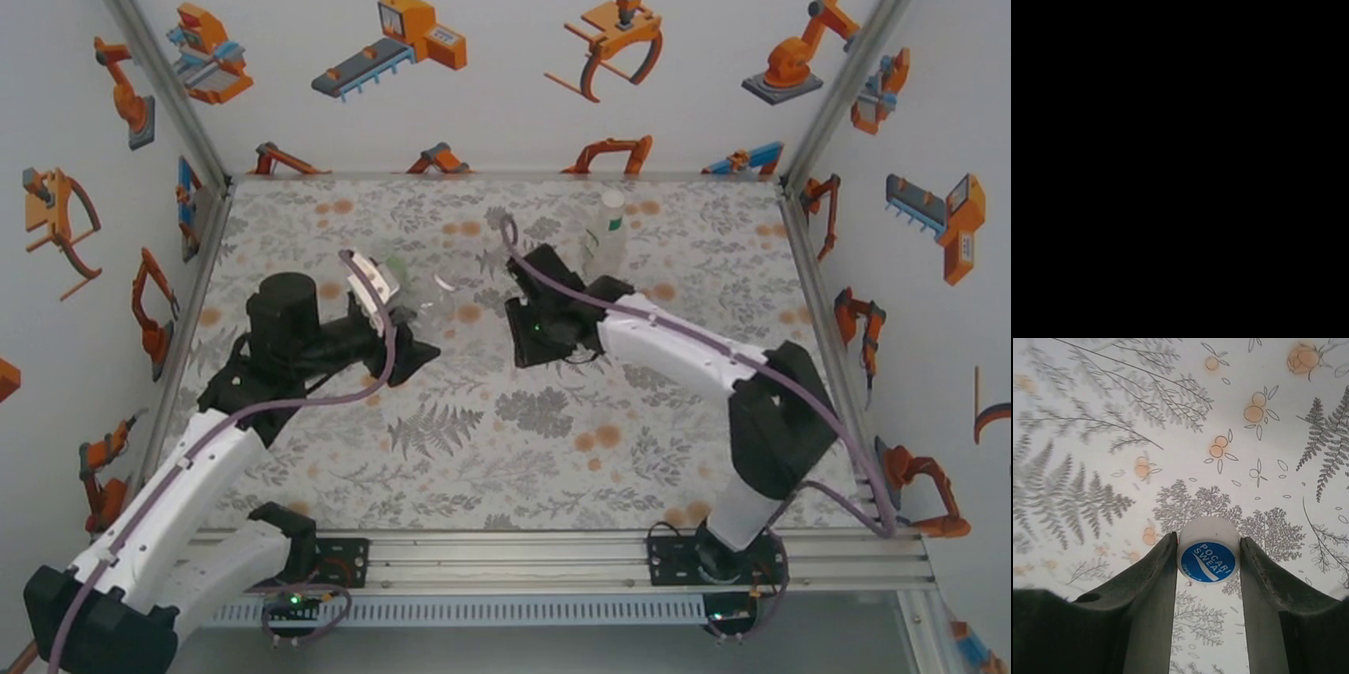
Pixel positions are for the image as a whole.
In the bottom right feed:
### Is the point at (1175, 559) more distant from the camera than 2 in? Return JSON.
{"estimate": true}

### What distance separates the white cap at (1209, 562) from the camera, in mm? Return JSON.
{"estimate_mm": 137}

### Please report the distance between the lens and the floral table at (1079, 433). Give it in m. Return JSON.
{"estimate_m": 0.246}

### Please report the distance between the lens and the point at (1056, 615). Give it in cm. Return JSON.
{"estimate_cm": 4.2}

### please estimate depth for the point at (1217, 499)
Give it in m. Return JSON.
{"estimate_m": 0.234}

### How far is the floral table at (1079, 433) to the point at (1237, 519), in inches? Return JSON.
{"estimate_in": 5.5}

